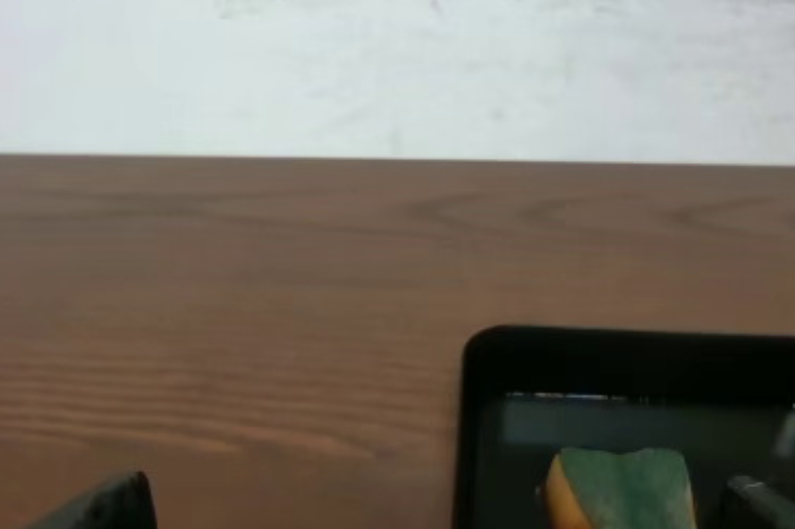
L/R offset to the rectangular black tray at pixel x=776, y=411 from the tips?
168 mm right, approximately.
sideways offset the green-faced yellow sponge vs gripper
From here, 70 mm right.
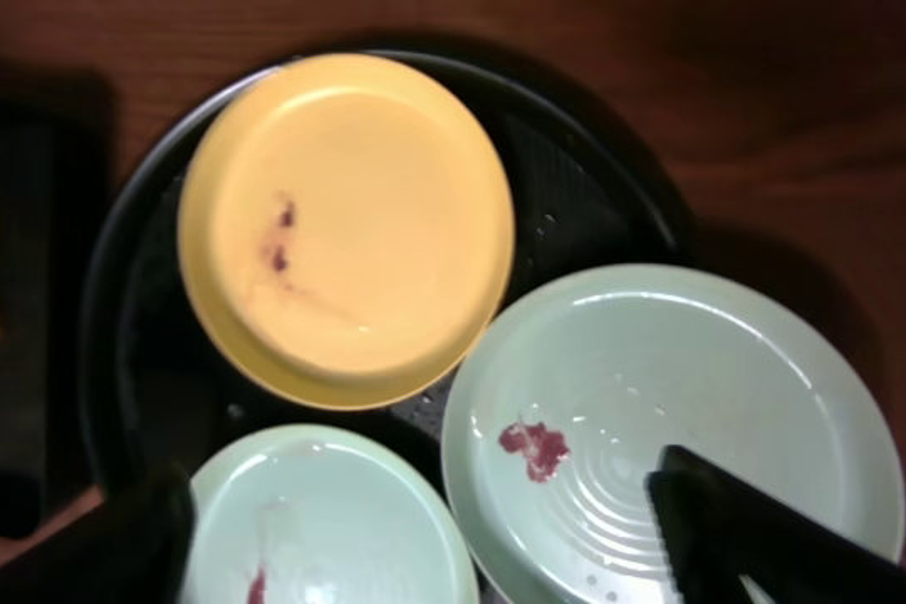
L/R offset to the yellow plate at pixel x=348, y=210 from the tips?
35 mm left, approximately.
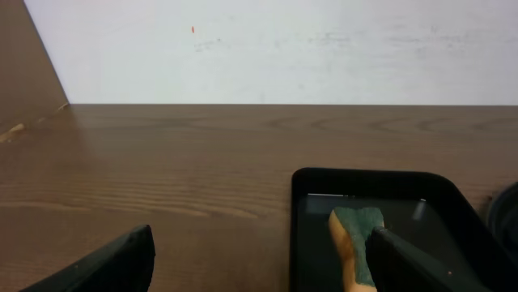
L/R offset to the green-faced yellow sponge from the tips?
95 mm right, approximately.
